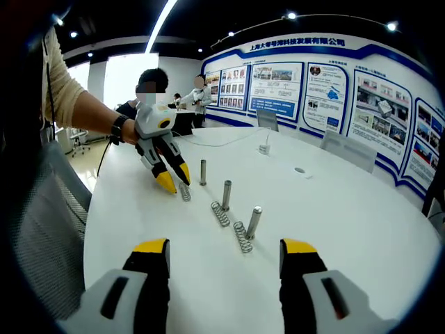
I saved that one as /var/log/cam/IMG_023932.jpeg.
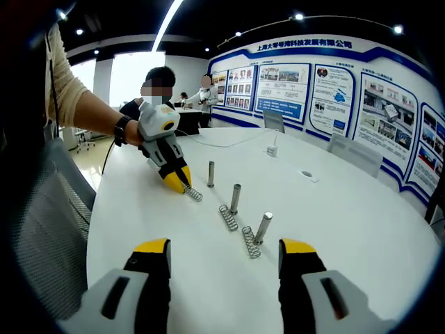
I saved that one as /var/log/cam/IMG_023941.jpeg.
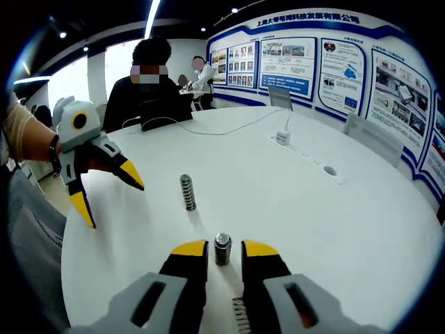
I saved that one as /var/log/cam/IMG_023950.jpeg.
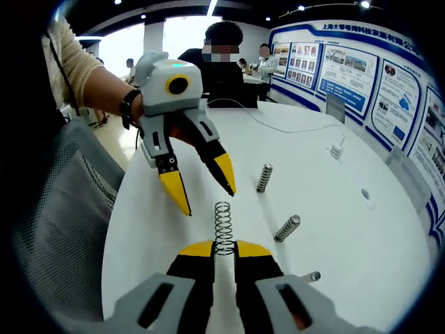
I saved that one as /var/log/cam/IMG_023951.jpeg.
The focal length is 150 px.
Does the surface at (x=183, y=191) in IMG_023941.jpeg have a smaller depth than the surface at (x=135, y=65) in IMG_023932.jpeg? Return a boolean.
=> True
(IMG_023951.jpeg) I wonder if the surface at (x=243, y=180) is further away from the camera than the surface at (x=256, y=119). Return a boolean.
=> False
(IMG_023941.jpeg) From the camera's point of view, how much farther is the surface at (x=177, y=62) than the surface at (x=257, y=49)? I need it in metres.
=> Roughly 1.18 meters.
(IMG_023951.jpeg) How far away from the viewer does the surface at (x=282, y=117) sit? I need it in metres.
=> Roughly 0.57 meters.
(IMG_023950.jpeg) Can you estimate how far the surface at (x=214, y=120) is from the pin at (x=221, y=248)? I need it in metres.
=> Roughly 0.55 meters.
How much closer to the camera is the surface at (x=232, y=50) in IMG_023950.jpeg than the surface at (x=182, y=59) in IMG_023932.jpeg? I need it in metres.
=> 0.92 meters.
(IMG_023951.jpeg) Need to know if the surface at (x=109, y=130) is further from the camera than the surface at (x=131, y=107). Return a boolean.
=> True
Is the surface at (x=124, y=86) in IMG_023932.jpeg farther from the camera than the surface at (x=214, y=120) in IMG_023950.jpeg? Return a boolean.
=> True
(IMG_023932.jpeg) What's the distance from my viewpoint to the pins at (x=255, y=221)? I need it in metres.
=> Roughly 0.19 meters.
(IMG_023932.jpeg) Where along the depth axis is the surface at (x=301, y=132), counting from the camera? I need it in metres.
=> Roughly 2.00 meters.
